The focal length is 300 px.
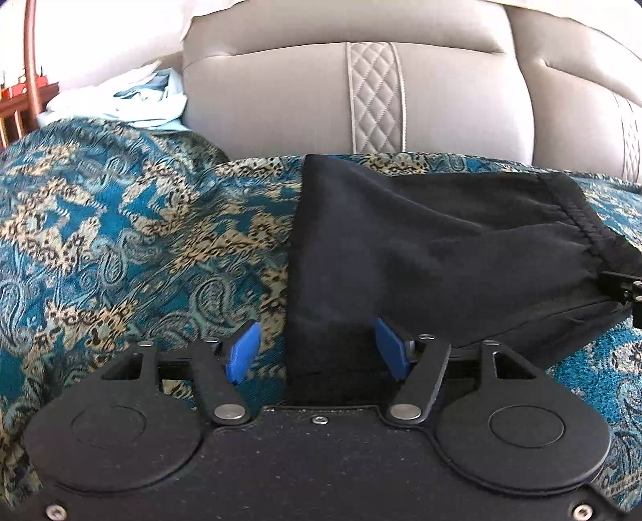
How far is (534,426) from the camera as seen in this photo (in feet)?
0.148

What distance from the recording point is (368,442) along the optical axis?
5.1 cm

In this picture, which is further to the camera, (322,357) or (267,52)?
(267,52)

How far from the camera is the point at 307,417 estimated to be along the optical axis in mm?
59

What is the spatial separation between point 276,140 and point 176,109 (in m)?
0.204

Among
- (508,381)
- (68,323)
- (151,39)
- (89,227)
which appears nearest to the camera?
(508,381)

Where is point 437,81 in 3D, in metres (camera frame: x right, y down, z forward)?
(0.196, -0.283, 0.408)

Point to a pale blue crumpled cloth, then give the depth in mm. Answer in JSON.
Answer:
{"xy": [136, 99], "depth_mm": 432}

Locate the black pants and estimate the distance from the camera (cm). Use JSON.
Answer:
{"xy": [441, 256], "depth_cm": 19.3}

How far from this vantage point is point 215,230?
293 mm

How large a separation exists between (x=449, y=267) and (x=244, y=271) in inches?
5.93

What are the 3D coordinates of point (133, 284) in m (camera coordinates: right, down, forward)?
(-0.175, 0.030, 0.241)

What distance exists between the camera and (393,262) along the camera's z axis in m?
0.191

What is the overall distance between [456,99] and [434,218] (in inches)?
12.75

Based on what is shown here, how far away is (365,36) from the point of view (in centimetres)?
42.1

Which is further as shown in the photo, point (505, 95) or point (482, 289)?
point (505, 95)

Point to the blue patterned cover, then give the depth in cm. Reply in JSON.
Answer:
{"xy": [120, 248], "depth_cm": 27.2}

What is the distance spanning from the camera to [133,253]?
277 millimetres

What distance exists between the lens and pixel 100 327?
0.643 ft

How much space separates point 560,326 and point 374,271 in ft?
0.397
